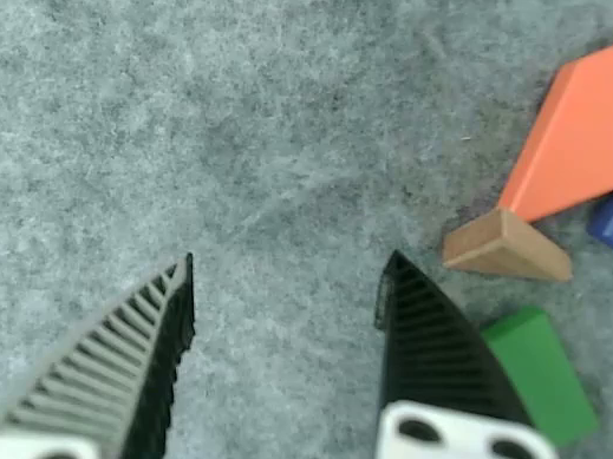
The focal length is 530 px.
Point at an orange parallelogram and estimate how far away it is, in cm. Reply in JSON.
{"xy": [584, 133], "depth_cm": 13.0}
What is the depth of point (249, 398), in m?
0.15
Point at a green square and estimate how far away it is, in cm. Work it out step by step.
Position in the image: (541, 372)
Edge pixels: (509, 315), (581, 437)
Span in pixels = sqrt((581 - 509)**2 + (437 - 315)**2) = 142 px
Physical span ~ 3.5 cm
Depth = focal length * physical span / span in pixels = 530 * 3.5 / 142 = 13.1 cm
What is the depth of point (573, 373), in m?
0.13
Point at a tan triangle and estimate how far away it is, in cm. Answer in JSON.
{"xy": [506, 248], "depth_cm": 12.1}
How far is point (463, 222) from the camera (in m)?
0.14
